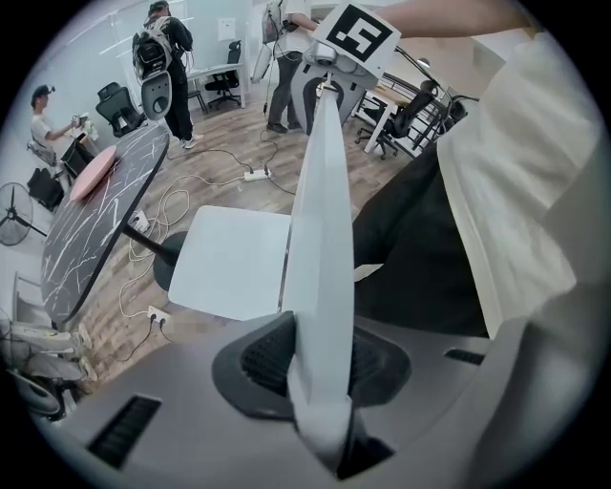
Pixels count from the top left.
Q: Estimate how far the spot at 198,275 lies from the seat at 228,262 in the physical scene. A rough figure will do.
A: Roughly 11 cm in a straight line.
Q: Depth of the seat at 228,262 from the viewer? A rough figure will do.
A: Its depth is about 42 cm.
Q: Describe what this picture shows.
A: A fisheye view from a gripper holding the edge of a thin white panel that looks like a chair's backrest, in a room with a wooden floor, a dark table, office chairs and several people.
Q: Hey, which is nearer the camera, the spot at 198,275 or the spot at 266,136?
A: The spot at 198,275 is nearer the lens.
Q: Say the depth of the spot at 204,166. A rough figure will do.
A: The spot at 204,166 sits about 112 cm away.
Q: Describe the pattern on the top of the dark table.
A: white marble-like veins
